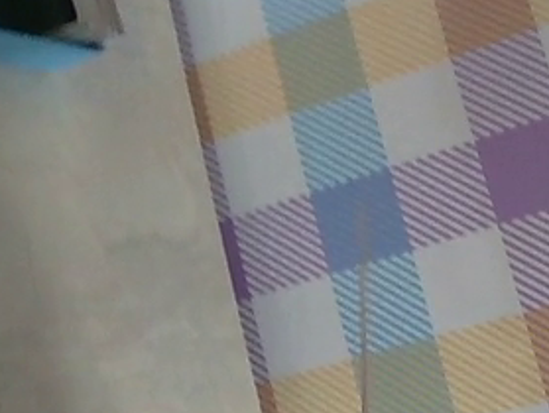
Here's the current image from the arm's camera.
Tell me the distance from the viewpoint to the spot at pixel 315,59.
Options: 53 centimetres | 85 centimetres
85 centimetres
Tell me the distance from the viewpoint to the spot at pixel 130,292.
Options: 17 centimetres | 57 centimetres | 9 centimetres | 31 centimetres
57 centimetres
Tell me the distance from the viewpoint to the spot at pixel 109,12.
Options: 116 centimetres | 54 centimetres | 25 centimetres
54 centimetres
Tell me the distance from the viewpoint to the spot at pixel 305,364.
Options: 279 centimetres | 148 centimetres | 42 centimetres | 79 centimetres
79 centimetres
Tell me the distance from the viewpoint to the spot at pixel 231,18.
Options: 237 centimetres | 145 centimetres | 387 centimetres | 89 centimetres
89 centimetres
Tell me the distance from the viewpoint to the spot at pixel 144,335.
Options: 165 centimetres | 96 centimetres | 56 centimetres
56 centimetres
